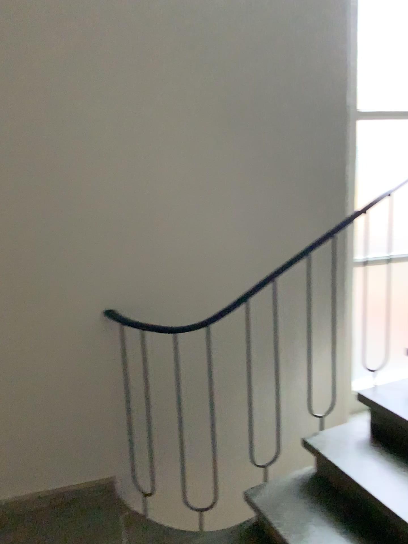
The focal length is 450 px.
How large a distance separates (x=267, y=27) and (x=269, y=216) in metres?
0.87

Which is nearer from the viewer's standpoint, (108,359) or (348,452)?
(348,452)

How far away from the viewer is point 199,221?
2154 mm

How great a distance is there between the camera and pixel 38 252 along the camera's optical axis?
198cm

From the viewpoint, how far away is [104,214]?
2027mm

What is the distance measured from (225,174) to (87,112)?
0.67 m

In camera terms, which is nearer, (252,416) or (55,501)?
(55,501)

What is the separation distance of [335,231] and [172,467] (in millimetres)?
1484

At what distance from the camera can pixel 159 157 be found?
80.7 inches

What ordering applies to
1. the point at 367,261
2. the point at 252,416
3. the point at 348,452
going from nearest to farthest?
the point at 348,452
the point at 367,261
the point at 252,416

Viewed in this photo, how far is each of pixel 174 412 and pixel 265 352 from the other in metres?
0.56

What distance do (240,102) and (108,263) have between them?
97 centimetres

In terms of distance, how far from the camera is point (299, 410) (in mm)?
2502

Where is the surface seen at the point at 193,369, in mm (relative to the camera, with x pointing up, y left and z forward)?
(-522, 49, 2279)

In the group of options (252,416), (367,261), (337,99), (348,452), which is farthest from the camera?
(252,416)

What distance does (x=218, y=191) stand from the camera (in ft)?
7.07

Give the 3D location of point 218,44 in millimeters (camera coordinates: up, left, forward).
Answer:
(996, -71, 2037)

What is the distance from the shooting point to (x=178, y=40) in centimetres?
198

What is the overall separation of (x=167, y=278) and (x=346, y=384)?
1032 mm

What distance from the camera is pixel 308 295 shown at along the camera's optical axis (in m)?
2.38

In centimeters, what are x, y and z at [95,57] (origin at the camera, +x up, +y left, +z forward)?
(88, 45, 190)

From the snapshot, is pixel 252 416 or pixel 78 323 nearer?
pixel 78 323

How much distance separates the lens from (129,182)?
2031 mm
